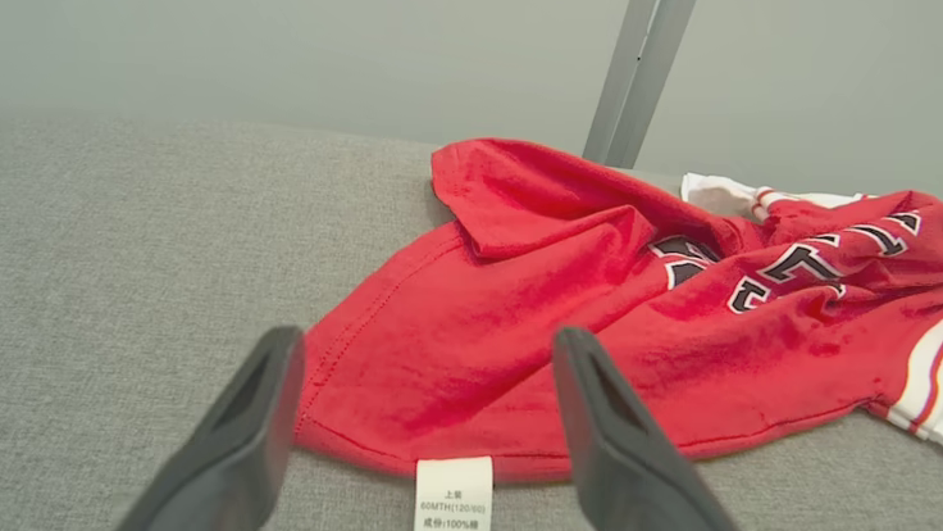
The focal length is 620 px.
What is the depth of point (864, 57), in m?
0.726
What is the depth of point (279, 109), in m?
0.765
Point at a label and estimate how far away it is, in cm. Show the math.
Location: (452, 500)
Edges: (416, 501), (493, 503)
Apparent size = √((493 - 416)² + (503 - 501)²) = 77 px
Actual size ≈ 2.6 cm
Depth = focal length · actual size / apparent size = 620 · 2.6 / 77 = 20.9 cm
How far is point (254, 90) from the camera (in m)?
0.753
